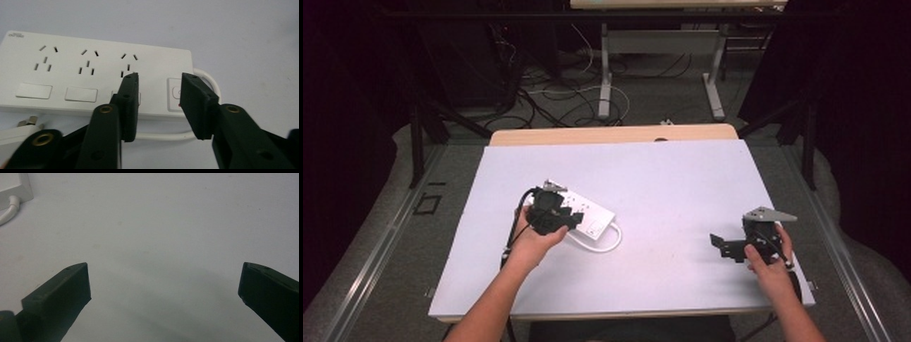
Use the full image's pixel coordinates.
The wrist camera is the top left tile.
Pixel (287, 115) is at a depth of 21 centimeters.
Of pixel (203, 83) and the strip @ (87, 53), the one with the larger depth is the strip @ (87, 53).
